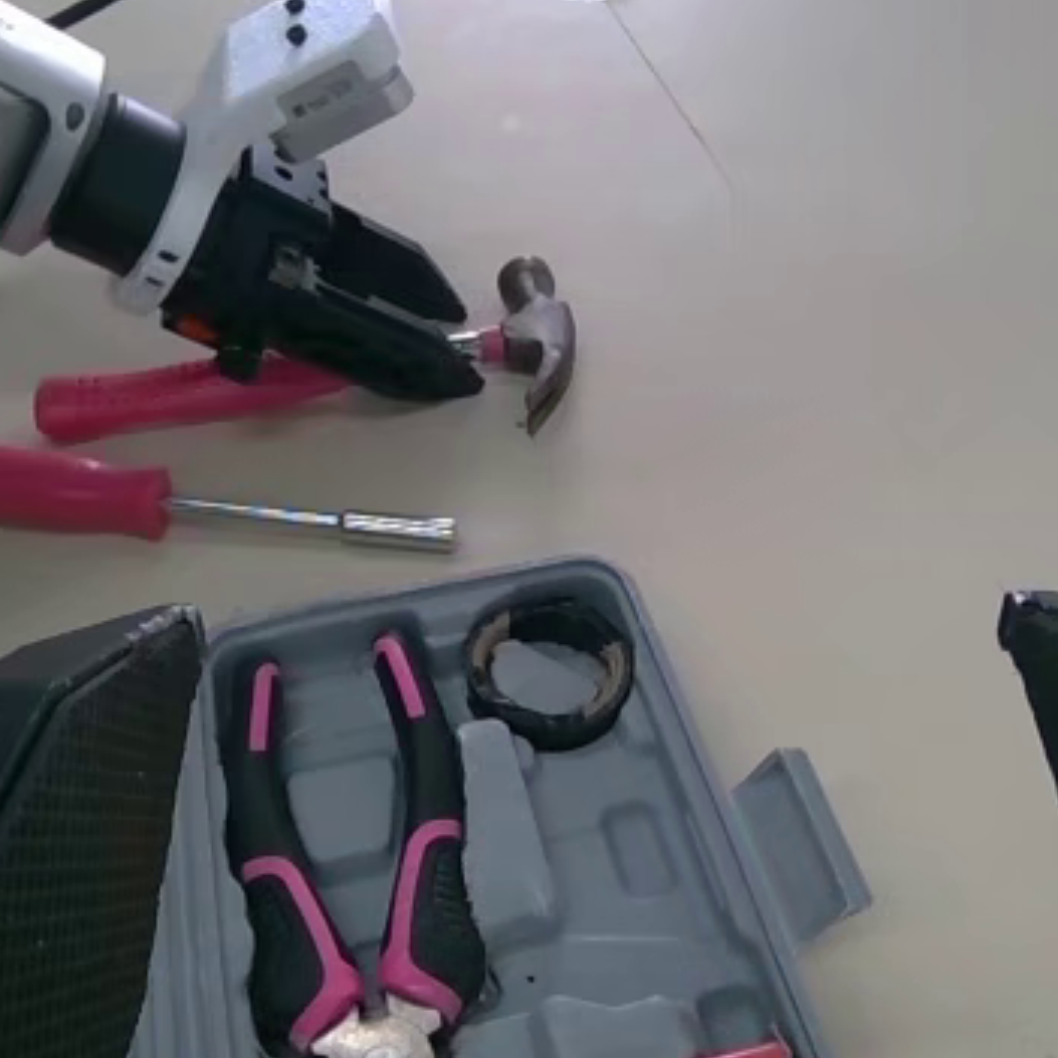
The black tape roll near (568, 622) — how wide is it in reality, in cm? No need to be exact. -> 4 cm.
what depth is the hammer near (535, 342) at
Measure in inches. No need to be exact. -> 16 in.
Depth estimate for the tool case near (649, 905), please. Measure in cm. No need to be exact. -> 27 cm.
